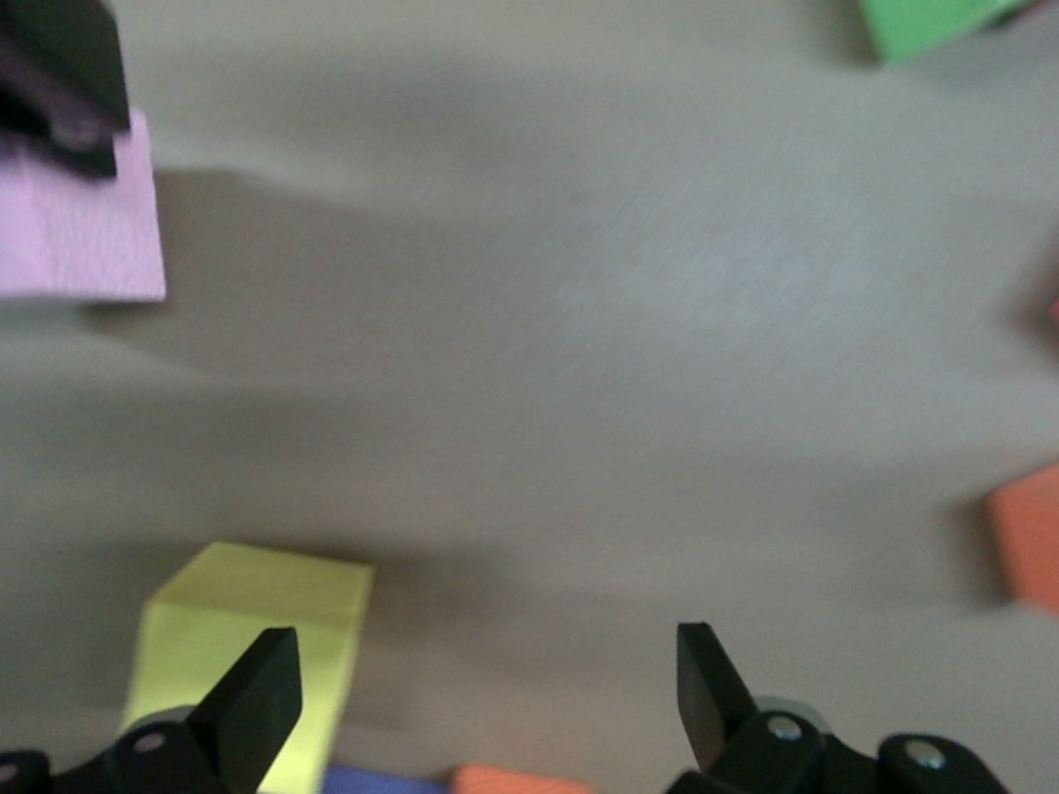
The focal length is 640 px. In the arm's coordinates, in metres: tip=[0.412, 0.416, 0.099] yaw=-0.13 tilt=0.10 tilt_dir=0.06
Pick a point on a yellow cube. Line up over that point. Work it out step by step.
Yellow cube: pixel (201, 642)
Going straight down, the gripper lands at: (479, 517)
Error right in the image ≈ -0.090 m
Error up in the image ≈ -0.020 m
Image right, in the arm's axes = (cos(yaw), sin(yaw)) = (cos(-0.13), sin(-0.13)) = (0.992, -0.130)
Image up, in the arm's axes = (-sin(yaw), cos(yaw)) = (0.130, 0.992)
Move = error right × image right + error up × image up = -0.090 × (0.992, -0.130) + (-0.020) × (0.130, 0.992) = (-0.092, -0.008) m
New position = tip + move = (0.412, 0.416) + (-0.092, -0.008) = (0.320, 0.408) m
Length of the move = √((-0.092)² + (-0.008)²) = 0.092 m
Lined up to begin with (within 0.02 m)? 0.092 ≥ 0.02, so no
